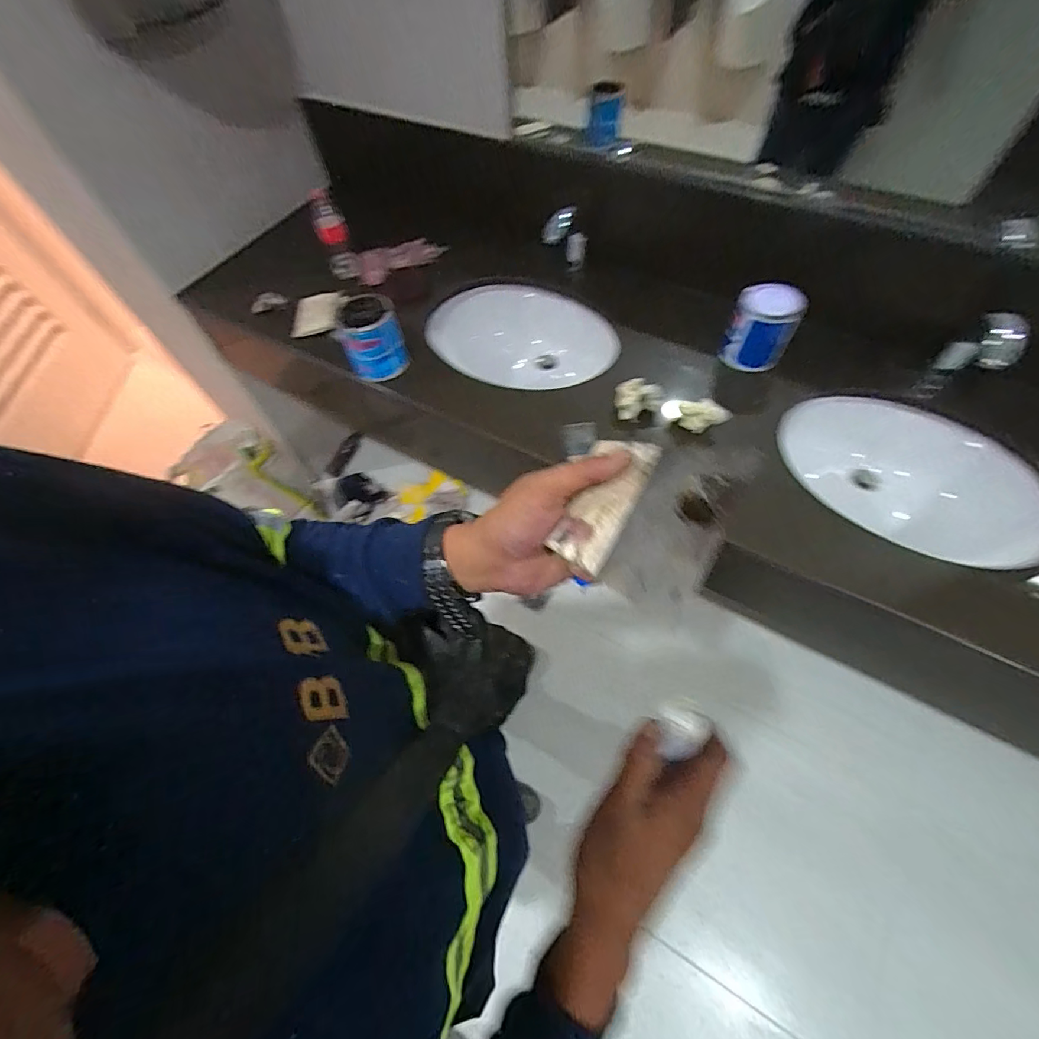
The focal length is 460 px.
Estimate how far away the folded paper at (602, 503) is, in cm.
29.6
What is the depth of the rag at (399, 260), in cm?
115.0
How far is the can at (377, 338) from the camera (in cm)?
93.3
